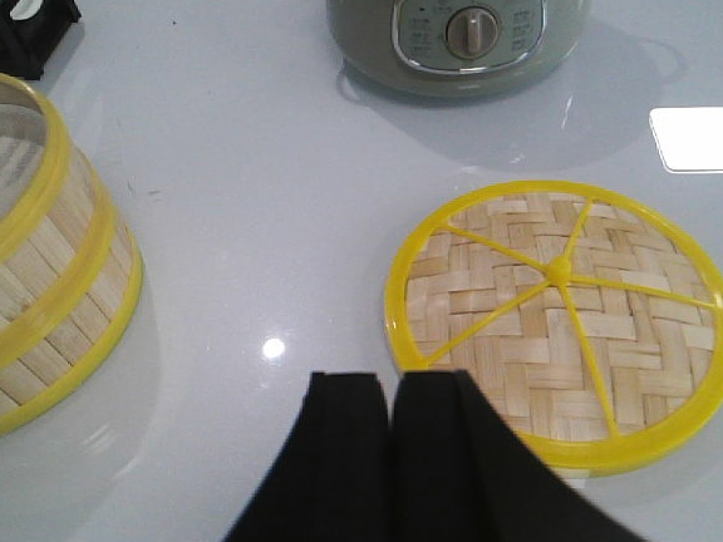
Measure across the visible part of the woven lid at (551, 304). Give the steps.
Actual span ≈ 21.7 cm
Endpoints: (423, 222), (714, 410)
Apparent span = sqrt((714 - 423)^2 + (410 - 222)^2) = 346 px
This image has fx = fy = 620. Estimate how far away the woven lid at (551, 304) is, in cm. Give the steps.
Depth = focal length * actual span / apparent span = 620 * 21.7 / 346 = 38.9 cm
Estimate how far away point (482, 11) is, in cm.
46.9
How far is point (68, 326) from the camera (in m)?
0.38
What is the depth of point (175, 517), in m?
0.35
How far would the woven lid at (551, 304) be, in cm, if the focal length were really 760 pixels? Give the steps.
Depth = focal length * actual span / apparent span = 760 * 21.7 / 346 = 47.7 cm
